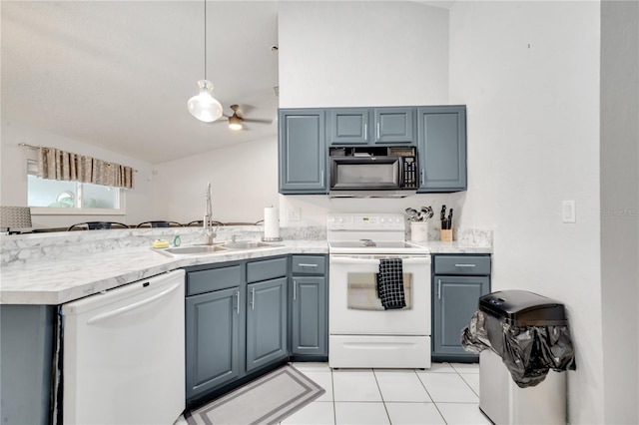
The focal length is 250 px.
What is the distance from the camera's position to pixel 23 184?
3.79 m

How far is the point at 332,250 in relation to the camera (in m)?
1.90

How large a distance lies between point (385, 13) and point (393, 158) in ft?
5.13

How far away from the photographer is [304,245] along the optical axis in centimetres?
203

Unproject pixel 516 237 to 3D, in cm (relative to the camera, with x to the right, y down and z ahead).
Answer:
(127, 16, 163)

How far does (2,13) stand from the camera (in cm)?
212

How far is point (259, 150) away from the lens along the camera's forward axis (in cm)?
638

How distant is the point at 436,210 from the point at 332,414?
75.5 inches

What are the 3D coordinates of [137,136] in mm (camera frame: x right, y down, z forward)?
(-3375, -1415, 4703)

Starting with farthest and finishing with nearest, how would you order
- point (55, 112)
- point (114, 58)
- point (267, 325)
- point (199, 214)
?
point (199, 214) → point (55, 112) → point (114, 58) → point (267, 325)

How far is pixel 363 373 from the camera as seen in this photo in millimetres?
1810

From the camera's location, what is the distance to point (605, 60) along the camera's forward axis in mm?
1144

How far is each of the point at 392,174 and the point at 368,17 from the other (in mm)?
1660

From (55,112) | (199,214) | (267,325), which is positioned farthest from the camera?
(199,214)

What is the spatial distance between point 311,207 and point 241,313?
4.03 ft

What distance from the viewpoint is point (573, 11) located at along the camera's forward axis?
1.25m

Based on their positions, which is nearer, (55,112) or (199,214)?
(55,112)

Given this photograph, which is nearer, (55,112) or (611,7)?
(611,7)

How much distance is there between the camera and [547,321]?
124 cm

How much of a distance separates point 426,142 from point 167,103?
3.66 meters

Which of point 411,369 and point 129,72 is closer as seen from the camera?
point 411,369

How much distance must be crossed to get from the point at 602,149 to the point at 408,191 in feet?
3.93

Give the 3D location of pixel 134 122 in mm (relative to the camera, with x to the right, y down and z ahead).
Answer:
(-3026, -1476, 4148)
